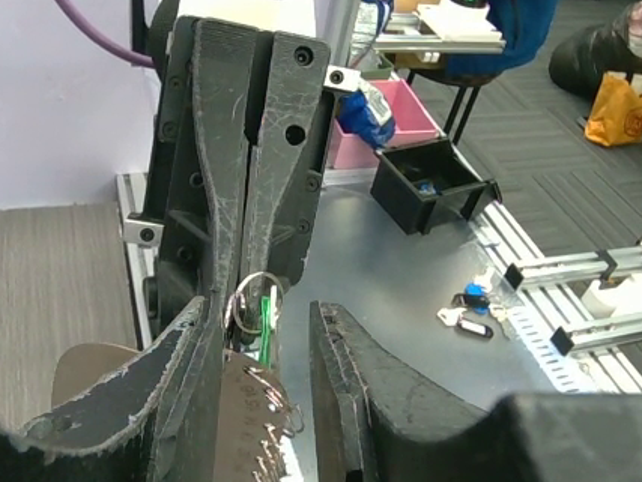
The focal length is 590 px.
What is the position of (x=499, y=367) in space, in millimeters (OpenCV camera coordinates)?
(215, 153, 728)

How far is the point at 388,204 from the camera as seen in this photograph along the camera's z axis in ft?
2.93

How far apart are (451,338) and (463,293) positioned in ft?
0.26

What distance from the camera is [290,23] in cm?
24.8

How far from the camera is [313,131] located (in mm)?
244

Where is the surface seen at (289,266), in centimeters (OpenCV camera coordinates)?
(-1.3, 1.1, 24.6)

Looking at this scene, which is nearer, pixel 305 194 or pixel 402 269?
pixel 305 194

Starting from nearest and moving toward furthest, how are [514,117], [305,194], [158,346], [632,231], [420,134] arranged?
[158,346]
[305,194]
[420,134]
[632,231]
[514,117]

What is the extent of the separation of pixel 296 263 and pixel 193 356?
152mm

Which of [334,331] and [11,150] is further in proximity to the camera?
[11,150]

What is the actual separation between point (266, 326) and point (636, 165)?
3.08m

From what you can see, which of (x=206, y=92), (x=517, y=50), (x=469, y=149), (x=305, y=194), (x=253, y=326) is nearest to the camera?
(x=253, y=326)

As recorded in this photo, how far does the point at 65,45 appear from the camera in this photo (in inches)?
27.14

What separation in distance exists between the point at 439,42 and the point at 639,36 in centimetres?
203.0

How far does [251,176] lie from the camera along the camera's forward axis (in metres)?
0.20

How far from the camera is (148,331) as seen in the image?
0.66 m

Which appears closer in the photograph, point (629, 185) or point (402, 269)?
point (402, 269)

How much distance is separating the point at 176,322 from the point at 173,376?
2.9 cm

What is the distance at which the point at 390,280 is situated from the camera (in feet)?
2.63

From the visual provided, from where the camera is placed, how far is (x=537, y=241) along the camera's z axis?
2256 mm

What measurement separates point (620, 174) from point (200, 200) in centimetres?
290.1

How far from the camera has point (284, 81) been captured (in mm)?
219

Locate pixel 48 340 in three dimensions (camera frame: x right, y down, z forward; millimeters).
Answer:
(-300, 110, 631)
